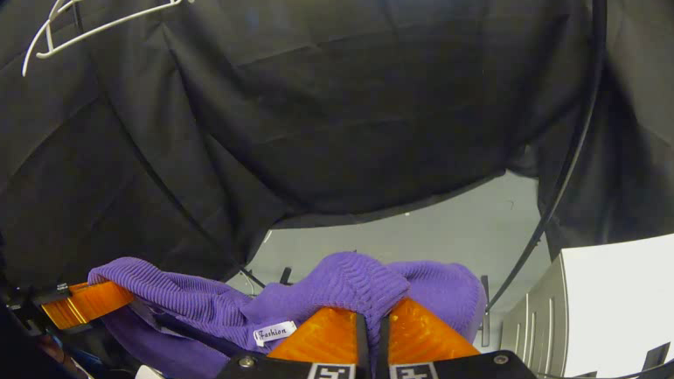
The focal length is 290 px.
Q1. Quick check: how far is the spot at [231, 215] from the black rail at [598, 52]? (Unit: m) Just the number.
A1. 1.597

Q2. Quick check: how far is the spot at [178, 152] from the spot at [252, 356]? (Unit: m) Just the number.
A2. 1.266

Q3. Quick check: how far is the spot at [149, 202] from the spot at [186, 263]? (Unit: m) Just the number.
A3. 0.415

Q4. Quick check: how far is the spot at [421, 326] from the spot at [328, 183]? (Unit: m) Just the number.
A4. 1.187

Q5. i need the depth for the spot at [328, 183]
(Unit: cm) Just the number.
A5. 128.3

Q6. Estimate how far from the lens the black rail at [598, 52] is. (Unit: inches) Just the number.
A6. 6.6

